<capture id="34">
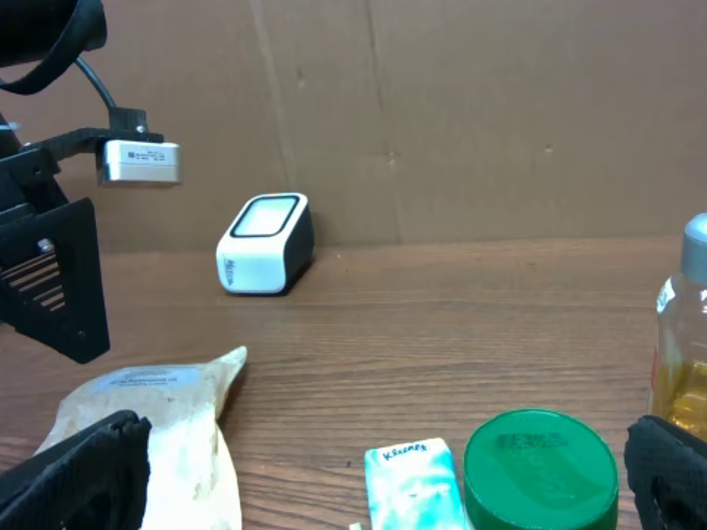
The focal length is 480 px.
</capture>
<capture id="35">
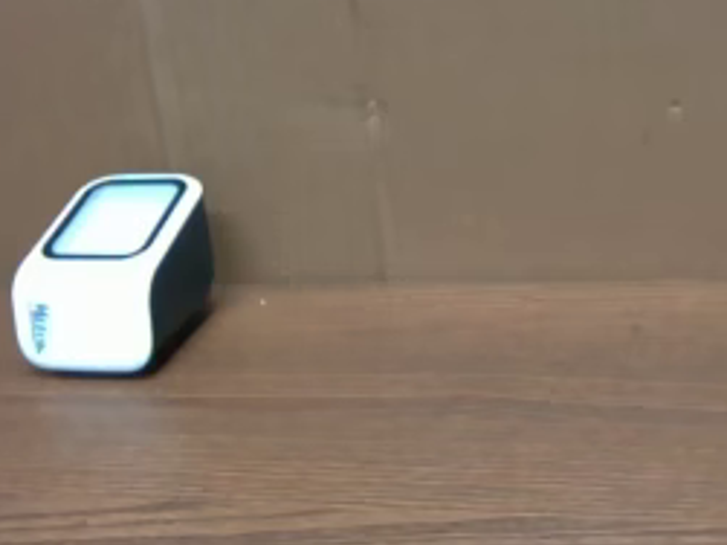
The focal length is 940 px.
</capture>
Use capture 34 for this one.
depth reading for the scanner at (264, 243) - 21.5 inches
